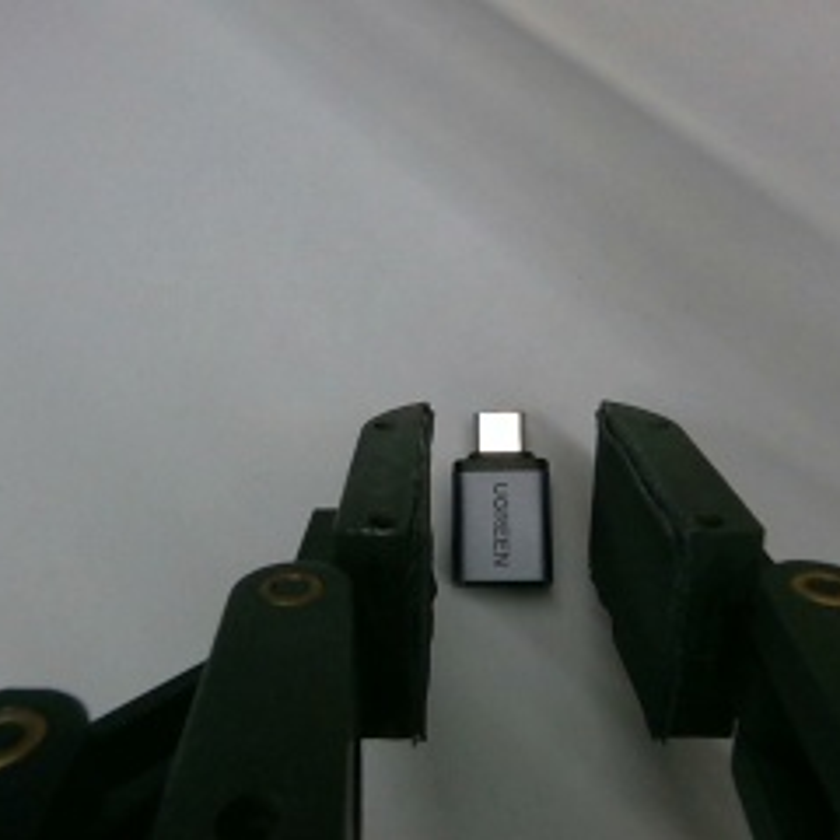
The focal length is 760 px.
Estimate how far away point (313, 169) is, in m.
0.140
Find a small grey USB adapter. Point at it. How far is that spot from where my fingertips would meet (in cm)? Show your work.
Where the fingertips would meet: at (510, 463), depth: about 11.2 cm
Small grey USB adapter: at (498, 477), depth: about 11.2 cm
Forward = object depth - fingertip depth = 11.2 - 11.2 = 0.0 cm
Right of the fingertips: about -0.2 cm
Down from the fingertips: about 0.2 cm
Straight-line distance = sqrt(forward^2 + right^2 + down^2) = sqrt(0.0^2 + (-0.2)^2 + 0.2^2) = 0.3 cm
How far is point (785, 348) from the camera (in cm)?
12.0
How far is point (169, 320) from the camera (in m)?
0.133
